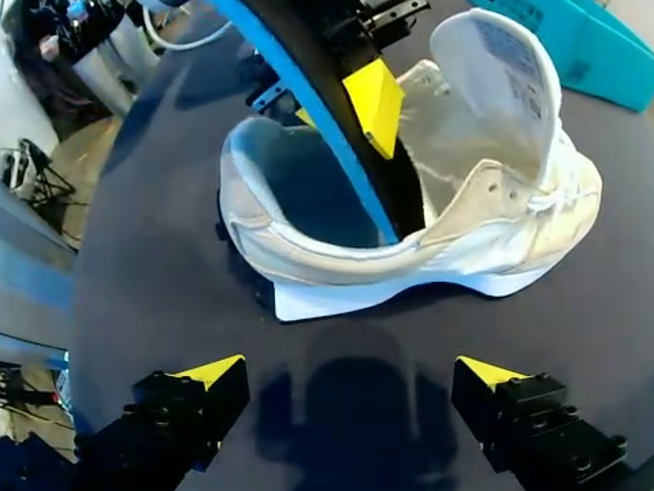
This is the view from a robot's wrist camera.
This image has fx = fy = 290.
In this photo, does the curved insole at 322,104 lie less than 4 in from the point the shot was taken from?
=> yes
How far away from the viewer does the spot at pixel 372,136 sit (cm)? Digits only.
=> 10.4
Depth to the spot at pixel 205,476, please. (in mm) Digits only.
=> 151
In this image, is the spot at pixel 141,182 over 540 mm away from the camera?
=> no
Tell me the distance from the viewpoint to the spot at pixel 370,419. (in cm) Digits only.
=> 16.2
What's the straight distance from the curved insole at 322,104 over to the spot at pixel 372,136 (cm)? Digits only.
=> 3.2
